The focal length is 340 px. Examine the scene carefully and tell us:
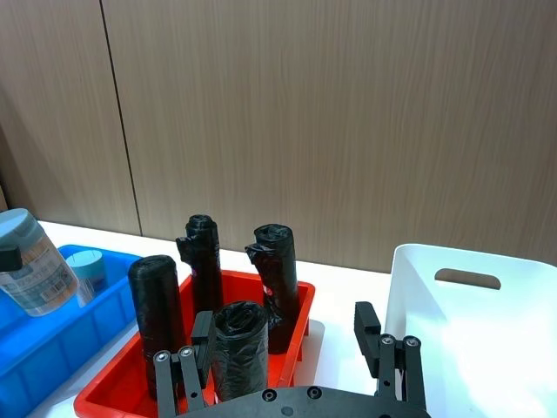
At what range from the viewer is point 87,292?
0.494 m

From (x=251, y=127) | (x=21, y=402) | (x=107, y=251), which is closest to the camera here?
(x=21, y=402)

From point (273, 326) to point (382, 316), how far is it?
0.181 meters

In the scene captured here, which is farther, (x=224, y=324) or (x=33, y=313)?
(x=33, y=313)

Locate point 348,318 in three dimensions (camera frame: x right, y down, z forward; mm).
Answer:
(105, 159, 500)

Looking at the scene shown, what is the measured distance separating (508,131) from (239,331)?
0.462 meters

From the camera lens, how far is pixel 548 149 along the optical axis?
0.466 metres

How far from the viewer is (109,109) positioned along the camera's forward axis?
26.07 inches

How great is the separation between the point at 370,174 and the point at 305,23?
0.820 ft

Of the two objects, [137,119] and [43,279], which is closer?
[43,279]

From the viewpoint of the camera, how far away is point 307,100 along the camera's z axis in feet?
1.792

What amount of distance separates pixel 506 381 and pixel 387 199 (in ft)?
0.940

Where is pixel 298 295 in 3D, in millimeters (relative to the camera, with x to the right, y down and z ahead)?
(29, 113, 450)

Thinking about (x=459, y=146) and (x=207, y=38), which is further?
(x=207, y=38)

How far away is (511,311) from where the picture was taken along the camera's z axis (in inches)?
17.21

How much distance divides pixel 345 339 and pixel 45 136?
0.728m

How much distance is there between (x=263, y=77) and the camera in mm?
555

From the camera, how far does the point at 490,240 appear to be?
1.752 feet

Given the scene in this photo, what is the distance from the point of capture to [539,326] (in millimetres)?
417

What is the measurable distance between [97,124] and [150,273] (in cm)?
49.5

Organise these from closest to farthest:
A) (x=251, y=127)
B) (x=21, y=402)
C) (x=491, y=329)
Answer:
(x=21, y=402)
(x=491, y=329)
(x=251, y=127)

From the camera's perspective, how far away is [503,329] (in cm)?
44.4

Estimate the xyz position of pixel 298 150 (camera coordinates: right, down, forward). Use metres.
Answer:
(0.038, -0.100, 0.579)
